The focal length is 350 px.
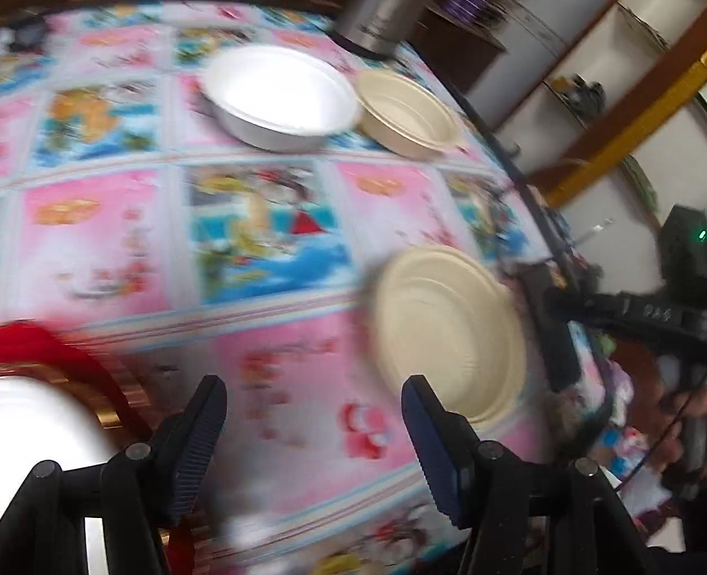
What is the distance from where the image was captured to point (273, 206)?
0.892ft

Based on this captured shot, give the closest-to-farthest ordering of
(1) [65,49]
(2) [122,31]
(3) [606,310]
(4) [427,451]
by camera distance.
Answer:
(4) [427,451] → (3) [606,310] → (1) [65,49] → (2) [122,31]

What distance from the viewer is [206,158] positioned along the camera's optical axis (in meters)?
0.262

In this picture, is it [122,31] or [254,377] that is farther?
[122,31]

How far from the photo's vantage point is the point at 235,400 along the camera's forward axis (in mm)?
199

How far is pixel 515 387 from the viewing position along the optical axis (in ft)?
0.871

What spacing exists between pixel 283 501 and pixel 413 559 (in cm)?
11.3

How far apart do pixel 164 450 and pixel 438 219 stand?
338 mm

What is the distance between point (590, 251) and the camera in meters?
1.209

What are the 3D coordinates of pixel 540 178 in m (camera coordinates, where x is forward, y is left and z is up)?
(1.273, -0.808, 0.459)

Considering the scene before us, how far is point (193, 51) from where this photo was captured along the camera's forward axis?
1.053ft

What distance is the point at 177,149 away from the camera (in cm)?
25.4

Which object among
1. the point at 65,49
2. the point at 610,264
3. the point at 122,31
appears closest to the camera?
the point at 65,49

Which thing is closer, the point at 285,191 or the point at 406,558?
the point at 406,558

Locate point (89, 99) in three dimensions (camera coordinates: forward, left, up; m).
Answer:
(0.233, 0.258, 0.193)

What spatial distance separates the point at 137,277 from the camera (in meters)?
0.200

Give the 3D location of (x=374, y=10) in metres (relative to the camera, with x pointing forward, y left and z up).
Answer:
(0.411, -0.047, 0.428)

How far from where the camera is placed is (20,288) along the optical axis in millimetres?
154

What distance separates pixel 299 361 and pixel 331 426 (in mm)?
50

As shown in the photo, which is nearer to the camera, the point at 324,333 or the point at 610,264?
the point at 324,333

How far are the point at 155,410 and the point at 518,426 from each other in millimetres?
311

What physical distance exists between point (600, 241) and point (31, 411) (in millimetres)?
1623

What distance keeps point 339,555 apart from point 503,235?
1.263ft
